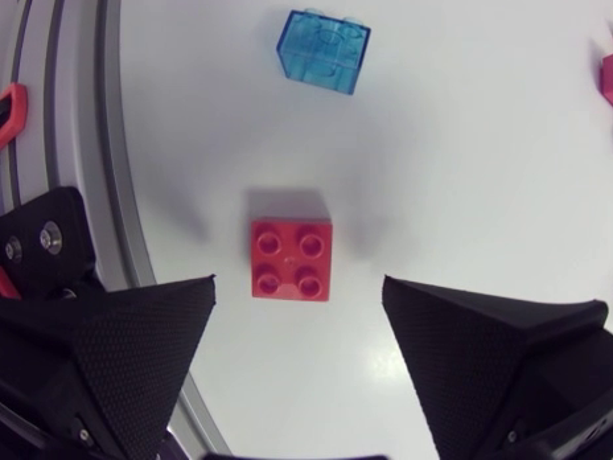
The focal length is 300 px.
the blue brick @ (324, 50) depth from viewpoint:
9.8 cm
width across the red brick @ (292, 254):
3.2 cm
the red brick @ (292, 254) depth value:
11.5 cm
